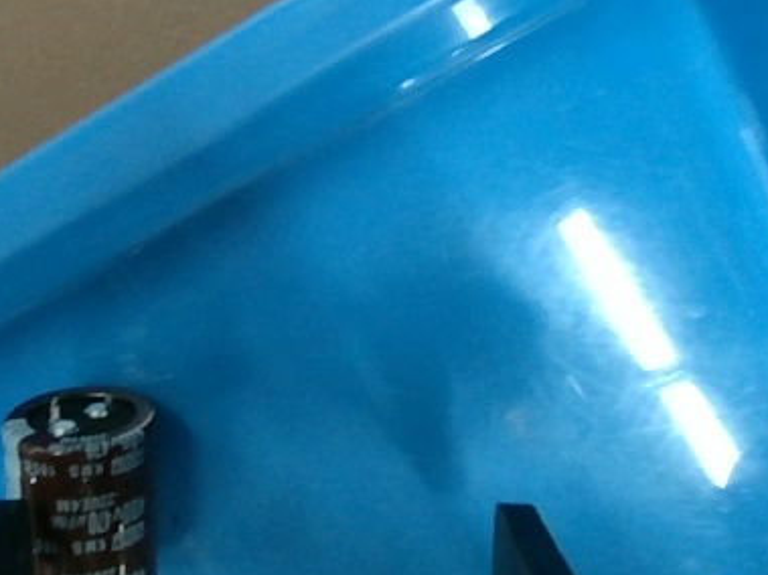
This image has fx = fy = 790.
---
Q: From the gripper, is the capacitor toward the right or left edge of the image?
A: Left
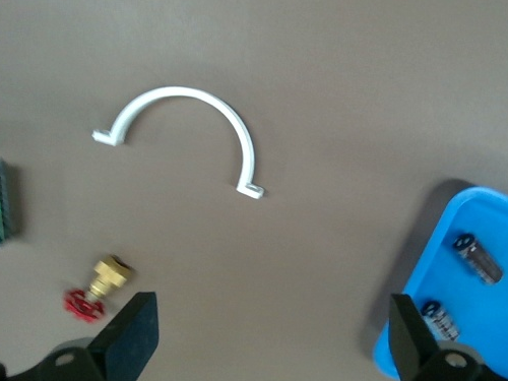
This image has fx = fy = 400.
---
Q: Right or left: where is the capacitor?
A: Right
